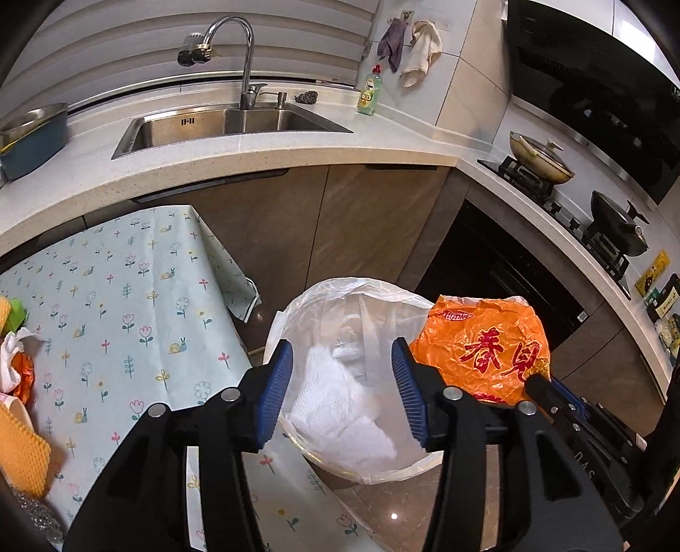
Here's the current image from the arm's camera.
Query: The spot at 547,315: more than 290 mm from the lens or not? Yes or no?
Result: Yes
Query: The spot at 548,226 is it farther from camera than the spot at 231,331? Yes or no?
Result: Yes
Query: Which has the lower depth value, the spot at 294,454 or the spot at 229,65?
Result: spot at 294,454
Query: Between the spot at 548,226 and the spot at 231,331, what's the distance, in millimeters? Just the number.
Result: 812
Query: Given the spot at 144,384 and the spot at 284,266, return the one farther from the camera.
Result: spot at 284,266
